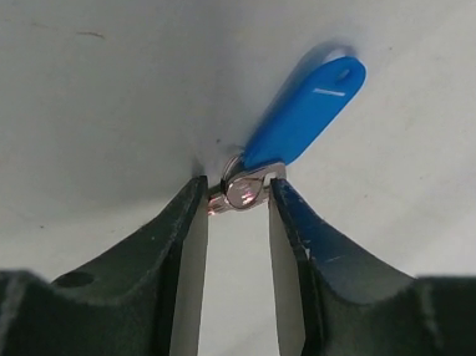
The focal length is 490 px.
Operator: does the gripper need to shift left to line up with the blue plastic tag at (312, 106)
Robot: nope
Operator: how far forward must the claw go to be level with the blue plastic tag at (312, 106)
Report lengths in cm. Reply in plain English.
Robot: Along where the gripper points, the separation between its tips and the blue plastic tag at (312, 106) is 1 centimetre.
